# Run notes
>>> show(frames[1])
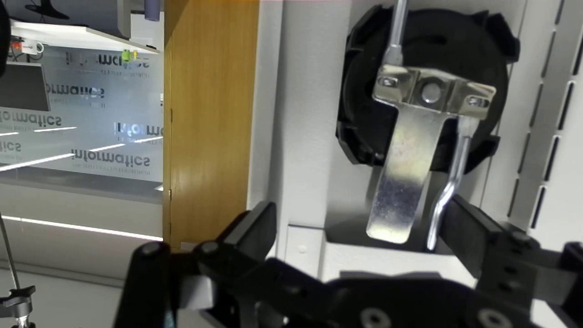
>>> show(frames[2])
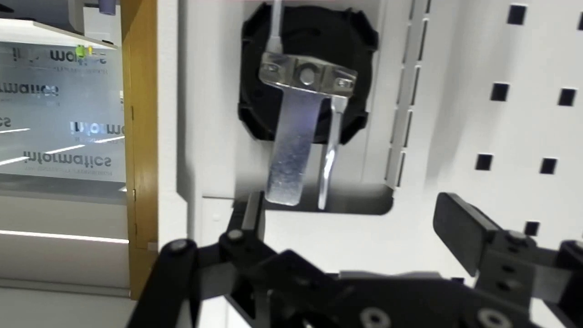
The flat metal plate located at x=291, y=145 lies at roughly 0.5 feet from the camera.
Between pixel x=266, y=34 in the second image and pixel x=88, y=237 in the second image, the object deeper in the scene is pixel x=88, y=237 in the second image.
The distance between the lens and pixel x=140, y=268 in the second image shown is 8.5 feet.
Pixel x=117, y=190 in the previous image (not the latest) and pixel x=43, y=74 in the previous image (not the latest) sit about 3.6 feet from each other.
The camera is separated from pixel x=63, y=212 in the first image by 9.6 feet.
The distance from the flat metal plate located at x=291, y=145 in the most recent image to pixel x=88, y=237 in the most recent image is 10.3 feet.
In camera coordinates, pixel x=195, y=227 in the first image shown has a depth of 8.4 feet.
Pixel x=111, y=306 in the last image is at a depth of 8.7 feet.
